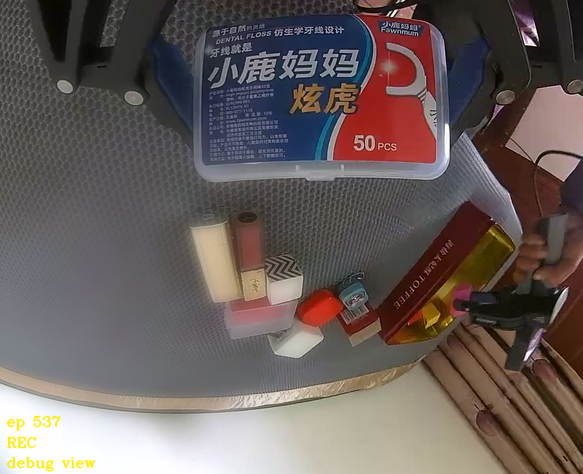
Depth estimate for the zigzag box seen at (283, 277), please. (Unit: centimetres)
24.3 centimetres, roughly.
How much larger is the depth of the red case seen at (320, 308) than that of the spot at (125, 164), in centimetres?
by 15.7 centimetres
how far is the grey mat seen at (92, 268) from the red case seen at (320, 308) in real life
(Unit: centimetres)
It comes to 24.4 centimetres.
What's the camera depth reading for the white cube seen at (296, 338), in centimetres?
31.1 centimetres.
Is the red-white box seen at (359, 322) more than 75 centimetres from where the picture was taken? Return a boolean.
False
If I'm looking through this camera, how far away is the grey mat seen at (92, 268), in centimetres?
19.2 centimetres, roughly.
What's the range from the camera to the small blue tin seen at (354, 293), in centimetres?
Somewhere near 31.5 centimetres.
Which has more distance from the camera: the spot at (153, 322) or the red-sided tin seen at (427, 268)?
That would be the red-sided tin seen at (427, 268).
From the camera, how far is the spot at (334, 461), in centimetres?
About 46.6 centimetres from the camera.
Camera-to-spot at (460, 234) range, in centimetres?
The camera is 31.6 centimetres from the spot at (460, 234).
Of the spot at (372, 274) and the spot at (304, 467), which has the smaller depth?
The spot at (372, 274) is the nearer one.
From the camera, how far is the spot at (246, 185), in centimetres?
About 20.7 centimetres.
